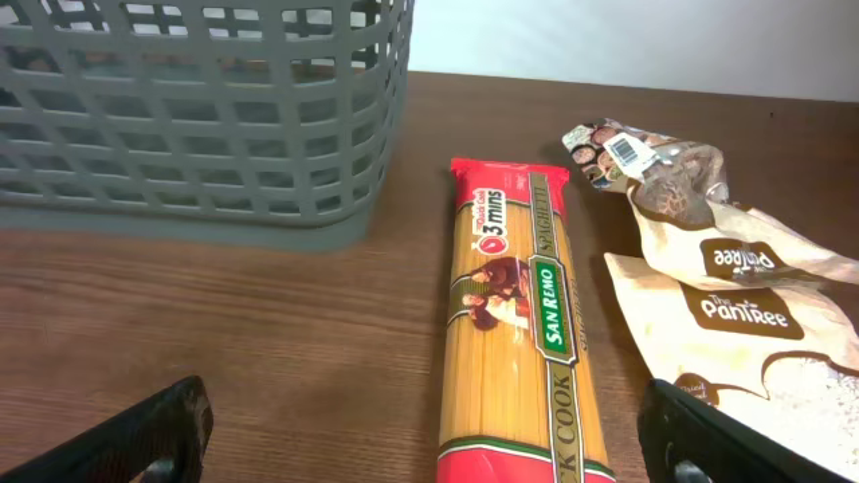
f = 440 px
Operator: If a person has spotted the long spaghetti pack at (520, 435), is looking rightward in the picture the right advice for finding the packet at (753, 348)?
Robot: yes
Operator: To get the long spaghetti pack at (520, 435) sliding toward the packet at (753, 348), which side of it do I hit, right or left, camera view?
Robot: left
